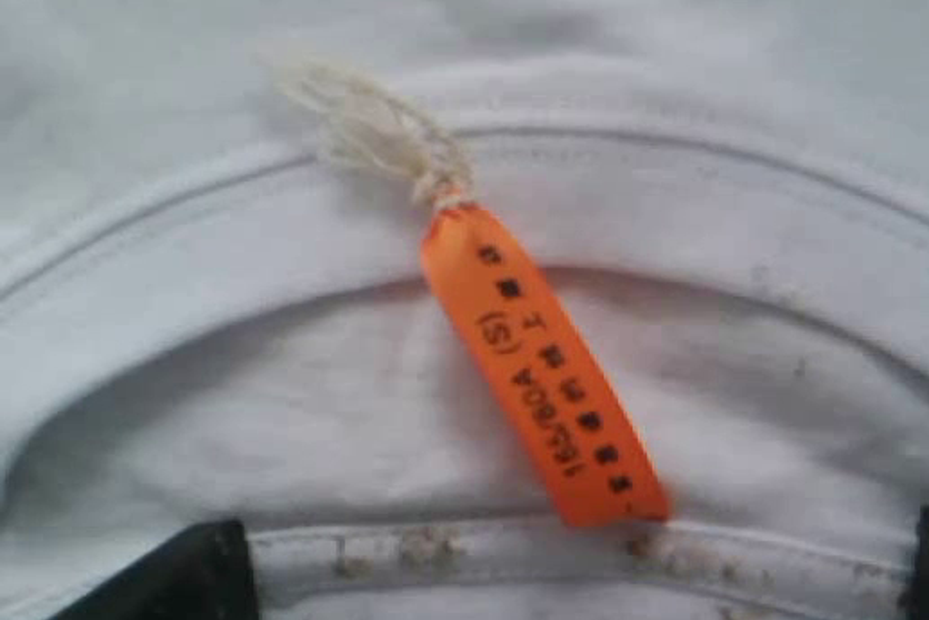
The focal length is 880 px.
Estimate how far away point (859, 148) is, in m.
0.112
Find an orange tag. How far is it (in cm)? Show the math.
Location: (545, 367)
Opposite edges: (341, 70), (634, 520)
Apparent size = sqrt((634 - 341)**2 + (520 - 70)**2) = 537 px
Physical size ~ 6.5 cm
Distance from the camera = focal length * physical size / apparent size = 880 * 6.5 / 537 = 10.7 cm
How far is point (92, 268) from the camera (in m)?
0.111
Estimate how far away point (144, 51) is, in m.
0.109
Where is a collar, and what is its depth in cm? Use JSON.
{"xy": [791, 221], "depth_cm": 11.2}
